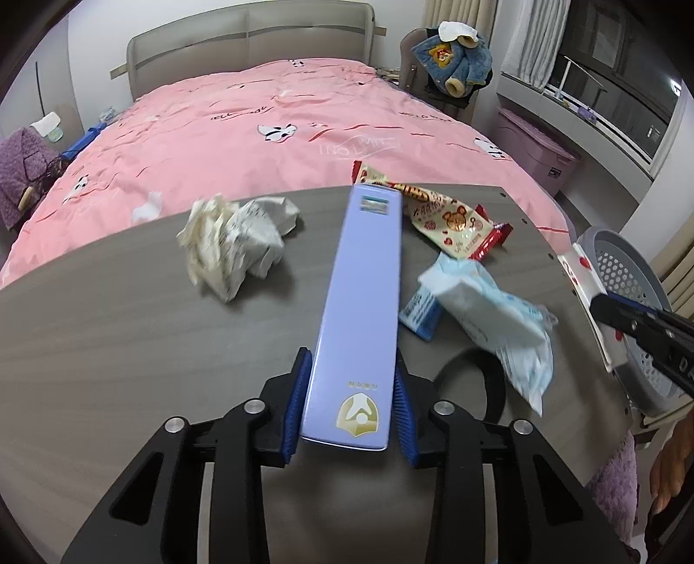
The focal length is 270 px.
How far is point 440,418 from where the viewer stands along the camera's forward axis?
7.1 cm

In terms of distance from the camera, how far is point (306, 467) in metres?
0.110

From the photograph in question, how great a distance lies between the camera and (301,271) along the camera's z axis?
174mm

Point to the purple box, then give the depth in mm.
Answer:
(362, 295), 115 mm

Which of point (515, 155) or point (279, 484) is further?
point (515, 155)

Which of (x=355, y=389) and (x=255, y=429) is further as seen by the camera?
(x=355, y=389)

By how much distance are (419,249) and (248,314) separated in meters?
0.130

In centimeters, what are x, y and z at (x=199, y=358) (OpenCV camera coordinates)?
(-8.6, 3.6, 13.5)

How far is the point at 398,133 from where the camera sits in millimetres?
424

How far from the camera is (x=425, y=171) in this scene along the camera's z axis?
1.259ft

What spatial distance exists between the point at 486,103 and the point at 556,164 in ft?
2.597

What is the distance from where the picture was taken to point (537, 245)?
0.220 meters

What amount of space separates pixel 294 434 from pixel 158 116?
3.936ft

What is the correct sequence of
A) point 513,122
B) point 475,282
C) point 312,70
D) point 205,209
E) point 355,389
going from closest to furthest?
point 355,389
point 475,282
point 205,209
point 312,70
point 513,122

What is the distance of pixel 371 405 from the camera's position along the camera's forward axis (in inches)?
3.51

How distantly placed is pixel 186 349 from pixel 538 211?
0.613 meters

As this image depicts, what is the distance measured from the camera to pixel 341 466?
112mm

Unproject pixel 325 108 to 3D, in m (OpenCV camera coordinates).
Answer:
(-0.053, -0.435, 0.504)
